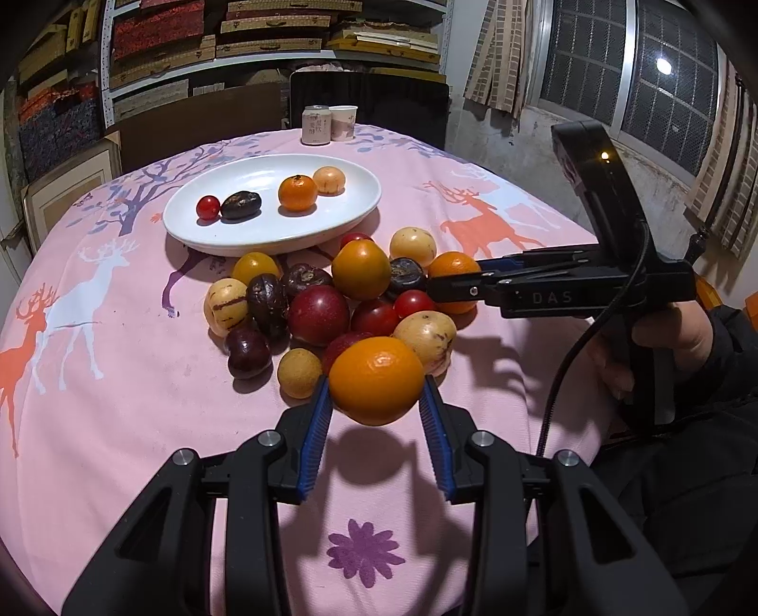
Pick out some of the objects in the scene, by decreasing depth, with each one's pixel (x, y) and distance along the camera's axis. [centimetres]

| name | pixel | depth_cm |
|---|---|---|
| white paper cup | [343, 117] | 55.0 |
| white oval plate | [275, 231] | 27.8 |
| red cherry tomato | [208, 207] | 27.0 |
| yellow round fruit | [416, 244] | 24.6 |
| yellow round fruit | [250, 265] | 19.9 |
| red cherry tomato | [377, 317] | 18.3 |
| yellow round fruit | [225, 306] | 16.6 |
| yellow potato | [431, 335] | 16.2 |
| yellow round fruit | [299, 370] | 15.3 |

